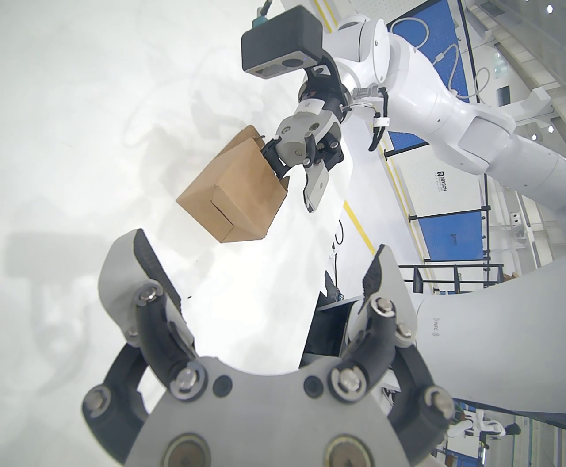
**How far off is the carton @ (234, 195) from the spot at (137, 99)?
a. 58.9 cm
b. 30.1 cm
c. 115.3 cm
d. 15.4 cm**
d.

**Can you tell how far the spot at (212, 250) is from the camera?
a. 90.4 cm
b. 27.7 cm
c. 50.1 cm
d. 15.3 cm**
b.

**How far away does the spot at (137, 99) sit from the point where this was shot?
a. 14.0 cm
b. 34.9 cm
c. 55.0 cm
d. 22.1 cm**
d.

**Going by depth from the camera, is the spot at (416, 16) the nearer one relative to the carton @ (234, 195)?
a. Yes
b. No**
b.

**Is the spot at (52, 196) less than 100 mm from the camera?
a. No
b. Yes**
a.

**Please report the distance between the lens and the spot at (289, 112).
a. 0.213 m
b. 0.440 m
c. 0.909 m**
b.

